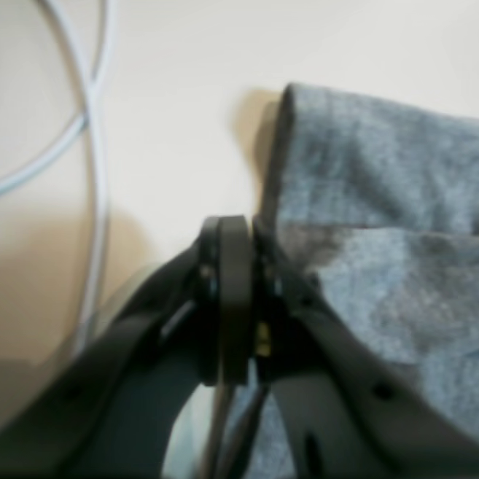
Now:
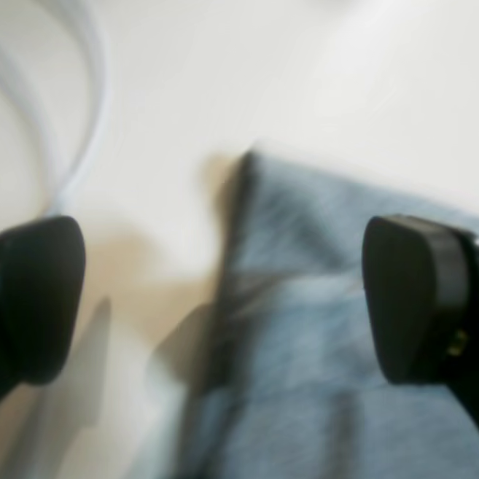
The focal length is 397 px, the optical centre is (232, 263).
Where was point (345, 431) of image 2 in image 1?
hidden
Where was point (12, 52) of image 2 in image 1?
out of view
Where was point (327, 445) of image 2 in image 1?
hidden
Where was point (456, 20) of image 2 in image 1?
out of view
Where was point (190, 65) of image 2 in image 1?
out of view
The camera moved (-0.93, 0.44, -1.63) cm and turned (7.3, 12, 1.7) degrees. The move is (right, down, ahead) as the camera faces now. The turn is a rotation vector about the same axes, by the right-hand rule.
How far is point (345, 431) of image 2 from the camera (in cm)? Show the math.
In image 1: hidden, so can't triangulate
Depth by eye ~ 16.8 cm
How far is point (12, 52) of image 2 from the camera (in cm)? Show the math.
In image 1: out of view, so can't triangulate
Depth by eye ~ 16.1 cm
